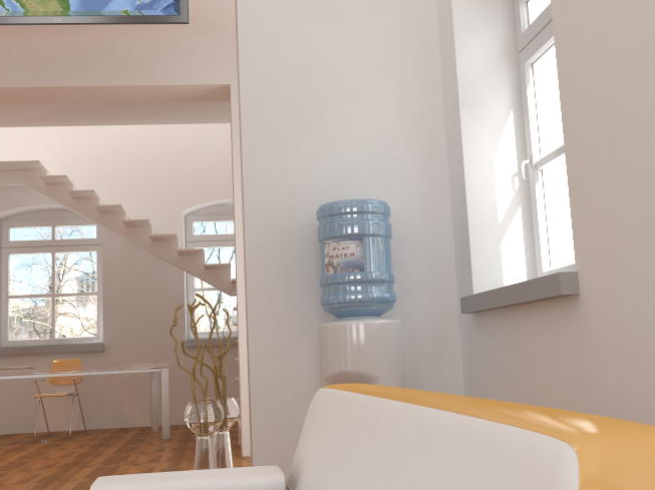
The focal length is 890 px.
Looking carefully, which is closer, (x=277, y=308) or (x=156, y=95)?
(x=277, y=308)

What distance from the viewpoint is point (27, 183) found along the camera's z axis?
10.2 m

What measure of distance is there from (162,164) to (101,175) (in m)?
0.76

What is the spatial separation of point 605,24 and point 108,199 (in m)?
8.87

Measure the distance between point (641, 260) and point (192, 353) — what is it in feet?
28.4

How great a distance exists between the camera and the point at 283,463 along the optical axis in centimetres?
456

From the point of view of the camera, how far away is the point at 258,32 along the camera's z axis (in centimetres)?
483

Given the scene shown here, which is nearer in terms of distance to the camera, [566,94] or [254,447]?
[566,94]

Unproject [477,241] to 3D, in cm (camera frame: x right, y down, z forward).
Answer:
(76, -2, 451)

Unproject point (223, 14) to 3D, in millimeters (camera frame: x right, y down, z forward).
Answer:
(-809, -1790, 6828)

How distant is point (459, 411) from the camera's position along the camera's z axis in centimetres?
133

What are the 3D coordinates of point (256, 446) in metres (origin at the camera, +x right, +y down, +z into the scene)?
(-0.36, 1.02, 4.55)

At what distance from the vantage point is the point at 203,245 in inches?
447

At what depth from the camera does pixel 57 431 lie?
10560mm

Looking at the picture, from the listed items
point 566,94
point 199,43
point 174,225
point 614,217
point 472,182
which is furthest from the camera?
point 174,225

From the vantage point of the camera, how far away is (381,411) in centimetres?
177

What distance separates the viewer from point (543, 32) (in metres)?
4.27

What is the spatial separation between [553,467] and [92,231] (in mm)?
12602

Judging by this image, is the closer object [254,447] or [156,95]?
[254,447]

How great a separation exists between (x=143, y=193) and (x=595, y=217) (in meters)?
8.66

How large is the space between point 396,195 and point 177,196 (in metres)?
6.67

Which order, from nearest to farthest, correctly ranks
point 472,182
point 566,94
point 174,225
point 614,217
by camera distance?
point 614,217 < point 566,94 < point 472,182 < point 174,225

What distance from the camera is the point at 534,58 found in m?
4.45
